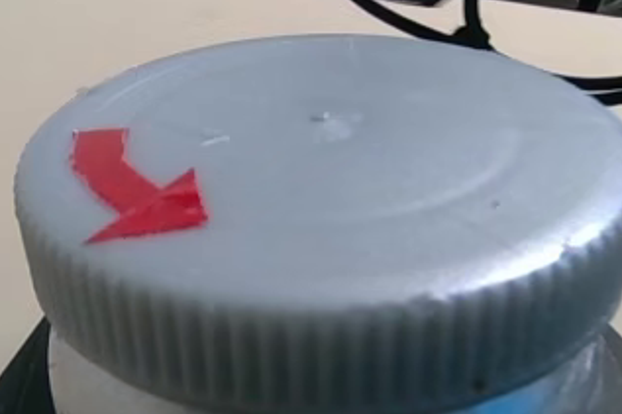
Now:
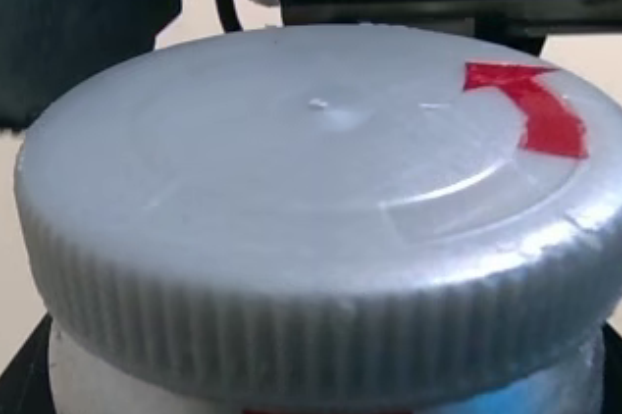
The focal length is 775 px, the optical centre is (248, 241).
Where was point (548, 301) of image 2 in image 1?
on the gripper
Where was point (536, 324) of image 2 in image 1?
on the gripper
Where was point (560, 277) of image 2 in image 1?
on the gripper
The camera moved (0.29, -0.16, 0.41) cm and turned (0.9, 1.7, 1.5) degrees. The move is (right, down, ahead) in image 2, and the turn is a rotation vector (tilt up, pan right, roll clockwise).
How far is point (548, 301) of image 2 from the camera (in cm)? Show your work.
Match in image 1: it moves with the camera, so can't triangulate
Depth ≈ 6.1 cm
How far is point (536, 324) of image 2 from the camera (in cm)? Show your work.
Match in image 1: it moves with the camera, so can't triangulate
Depth ≈ 6.2 cm
